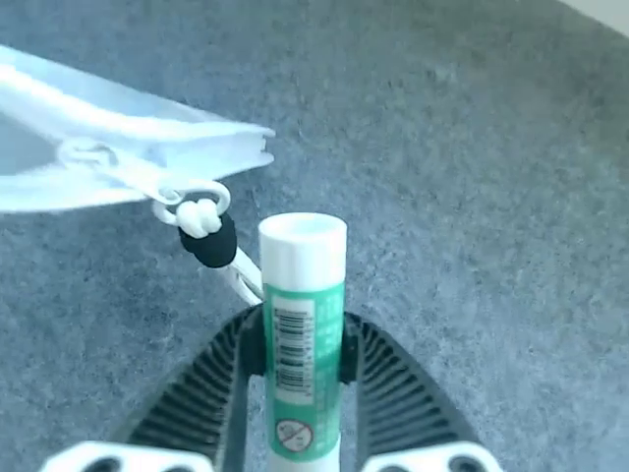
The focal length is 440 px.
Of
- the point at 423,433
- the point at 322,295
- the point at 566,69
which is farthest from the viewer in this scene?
the point at 566,69

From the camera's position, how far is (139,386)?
0.256 metres

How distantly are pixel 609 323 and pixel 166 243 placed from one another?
292mm

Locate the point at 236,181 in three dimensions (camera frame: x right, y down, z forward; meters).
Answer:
(-0.061, -0.037, 0.297)

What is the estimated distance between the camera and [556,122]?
333mm

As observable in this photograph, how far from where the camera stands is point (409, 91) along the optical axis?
1.071 ft

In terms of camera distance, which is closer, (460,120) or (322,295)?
(322,295)

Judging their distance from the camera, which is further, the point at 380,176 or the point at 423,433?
the point at 380,176

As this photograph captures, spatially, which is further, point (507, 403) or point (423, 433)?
point (507, 403)

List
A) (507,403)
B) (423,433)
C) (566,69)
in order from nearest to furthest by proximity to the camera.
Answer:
(423,433) → (507,403) → (566,69)

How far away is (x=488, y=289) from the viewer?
0.290m

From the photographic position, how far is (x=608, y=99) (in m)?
0.345

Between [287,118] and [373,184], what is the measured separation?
3.03 inches

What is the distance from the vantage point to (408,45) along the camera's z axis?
338mm

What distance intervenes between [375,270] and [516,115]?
163mm

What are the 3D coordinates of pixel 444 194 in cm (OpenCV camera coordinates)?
(8.1, -2.9, 30.6)

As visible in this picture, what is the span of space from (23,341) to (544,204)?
1.130 feet

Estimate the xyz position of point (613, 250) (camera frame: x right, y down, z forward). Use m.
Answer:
(0.197, 0.010, 0.307)

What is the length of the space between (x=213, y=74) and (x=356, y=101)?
0.104 meters

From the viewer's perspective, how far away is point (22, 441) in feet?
0.795

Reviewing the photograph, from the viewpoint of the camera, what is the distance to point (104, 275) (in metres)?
0.274

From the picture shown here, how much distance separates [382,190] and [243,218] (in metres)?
0.096

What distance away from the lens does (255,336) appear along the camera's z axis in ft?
0.383
